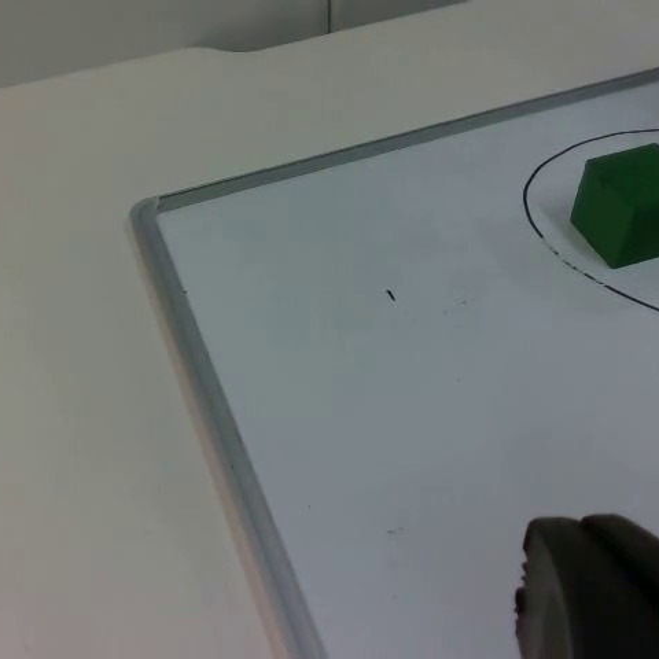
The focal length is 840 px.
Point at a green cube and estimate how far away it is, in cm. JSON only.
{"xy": [626, 213], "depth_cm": 49.9}
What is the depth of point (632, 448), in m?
0.441
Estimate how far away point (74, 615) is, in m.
0.398
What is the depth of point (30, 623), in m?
0.397
